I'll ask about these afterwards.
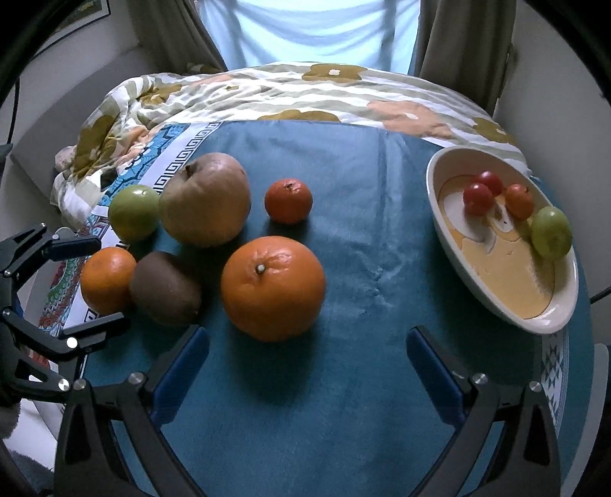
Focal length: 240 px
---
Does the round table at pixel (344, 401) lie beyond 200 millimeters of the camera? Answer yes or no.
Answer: No
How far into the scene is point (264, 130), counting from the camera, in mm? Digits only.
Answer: 261
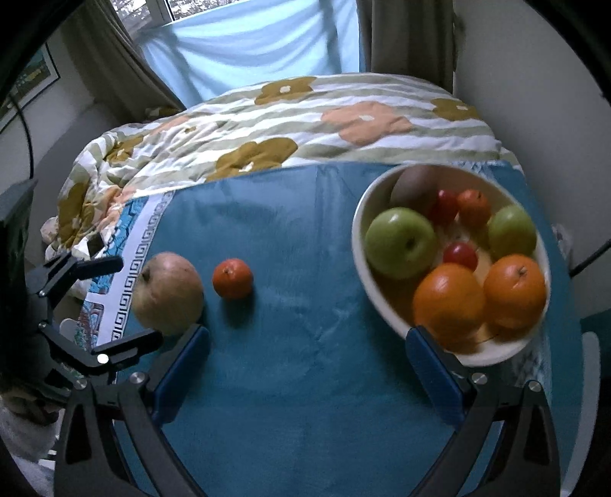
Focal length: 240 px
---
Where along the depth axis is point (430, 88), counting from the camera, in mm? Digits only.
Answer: 744
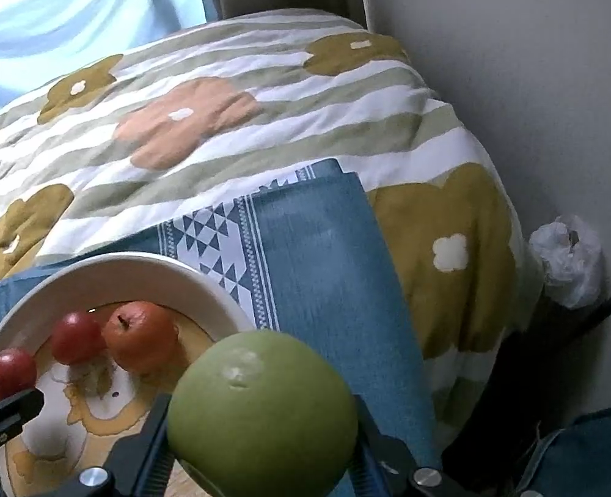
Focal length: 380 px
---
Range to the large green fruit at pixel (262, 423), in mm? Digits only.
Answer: 77
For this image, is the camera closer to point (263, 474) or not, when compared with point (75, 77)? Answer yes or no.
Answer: Yes
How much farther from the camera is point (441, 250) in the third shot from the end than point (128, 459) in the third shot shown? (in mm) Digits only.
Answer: 95
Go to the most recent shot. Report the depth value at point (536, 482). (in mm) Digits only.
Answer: 330
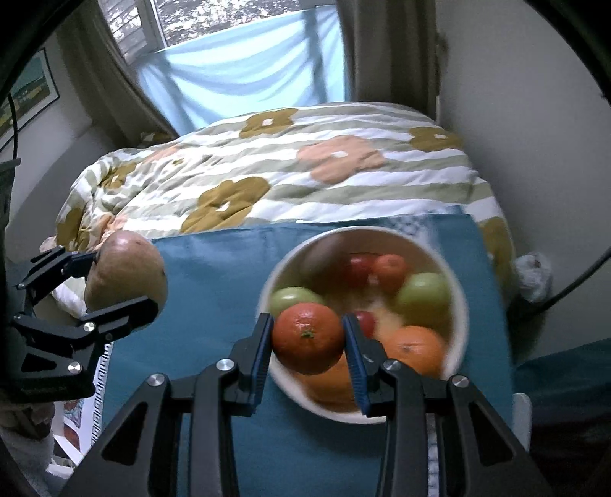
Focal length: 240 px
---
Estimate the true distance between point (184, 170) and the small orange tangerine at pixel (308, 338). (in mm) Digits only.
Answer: 1000
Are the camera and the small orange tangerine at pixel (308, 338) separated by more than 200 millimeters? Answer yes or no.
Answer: No
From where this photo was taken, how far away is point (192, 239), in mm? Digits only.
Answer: 343
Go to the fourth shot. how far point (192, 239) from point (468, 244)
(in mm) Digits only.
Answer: 405
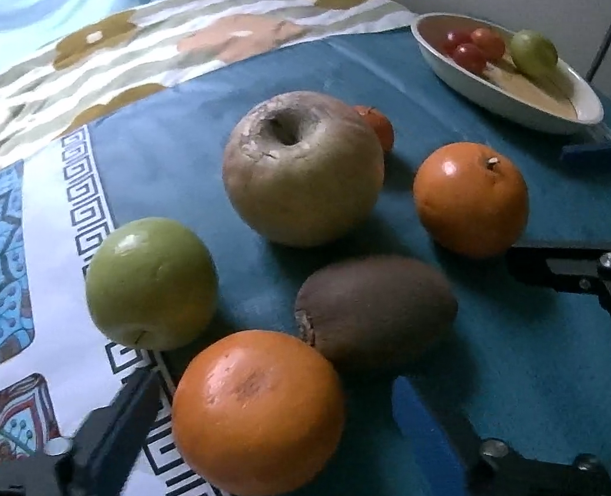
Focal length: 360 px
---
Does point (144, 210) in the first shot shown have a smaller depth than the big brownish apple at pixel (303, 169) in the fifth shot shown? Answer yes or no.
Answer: No
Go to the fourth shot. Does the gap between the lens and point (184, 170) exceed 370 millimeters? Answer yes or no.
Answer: Yes
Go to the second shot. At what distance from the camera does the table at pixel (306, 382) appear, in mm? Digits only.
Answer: 161
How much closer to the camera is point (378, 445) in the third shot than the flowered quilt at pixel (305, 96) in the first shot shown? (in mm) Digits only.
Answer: 600
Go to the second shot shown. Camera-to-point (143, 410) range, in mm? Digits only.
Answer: 46
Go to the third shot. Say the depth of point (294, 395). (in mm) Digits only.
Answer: 82
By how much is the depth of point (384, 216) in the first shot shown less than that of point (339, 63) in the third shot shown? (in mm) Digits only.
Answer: 538
